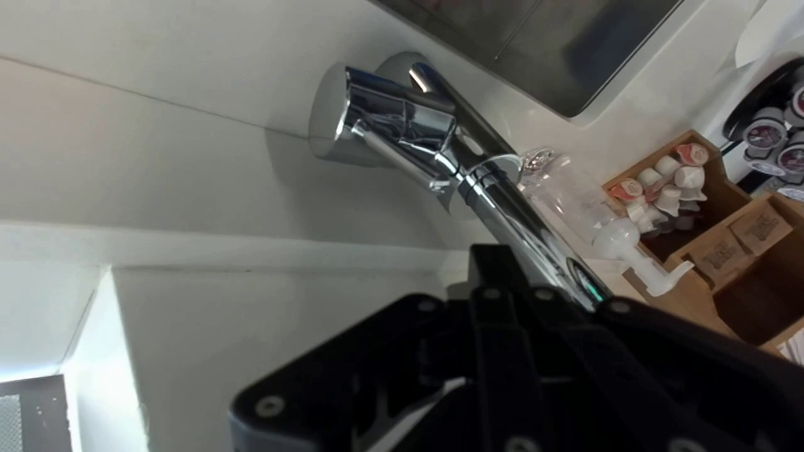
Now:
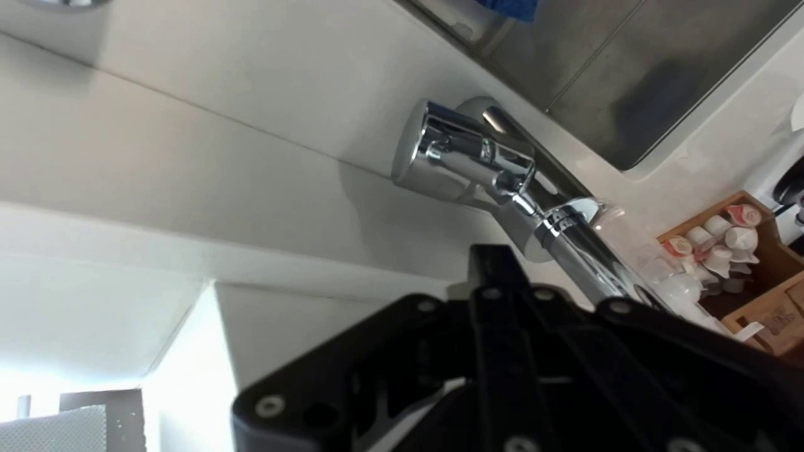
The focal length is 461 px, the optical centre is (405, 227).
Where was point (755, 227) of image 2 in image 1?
[702, 166]
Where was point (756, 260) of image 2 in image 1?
[704, 197]
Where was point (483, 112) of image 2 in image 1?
[410, 68]
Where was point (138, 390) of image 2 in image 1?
[59, 376]
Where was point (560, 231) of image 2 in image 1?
[483, 189]
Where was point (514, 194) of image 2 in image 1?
[435, 153]
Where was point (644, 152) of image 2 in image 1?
[590, 97]
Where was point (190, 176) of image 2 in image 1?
[73, 158]
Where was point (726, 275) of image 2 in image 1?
[675, 213]
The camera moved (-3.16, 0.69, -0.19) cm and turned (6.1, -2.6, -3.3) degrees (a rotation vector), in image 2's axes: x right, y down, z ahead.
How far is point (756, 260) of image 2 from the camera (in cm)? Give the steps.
Same point in image 1: (704, 197)
Lens distortion: small
Without the rotation = (704, 197) rotated by (-6.1, 2.6, 3.3) degrees = (735, 264)
Disparity in x = 735 - 756 = -21 px
Pixels from centre = 735 - 405 = 330 px
Depth = (focal length × move right - pixels from centre × move ahead) / disparity = (461 × (-3.16) - 330 × (-0.19)) / (-21) = (-1456.76 - (-62.7)) / (-21) = -1394.06 / (-21) = 66.4 cm
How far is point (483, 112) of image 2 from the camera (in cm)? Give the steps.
Same point in image 1: (410, 68)
Lens distortion: small
Without the rotation = (410, 68) rotated by (-6.1, 2.6, 3.3) degrees = (438, 122)
Disparity in x = 438 - 483 = -45 px
Pixels from centre = 438 - 405 = 33 px
Depth = (focal length × move right - pixels from centre × move ahead) / disparity = (461 × (-3.16) - 33 × (-0.19)) / (-45) = (-1456.76 - (-6.27)) / (-45) = -1450.49 / (-45) = 32.2 cm
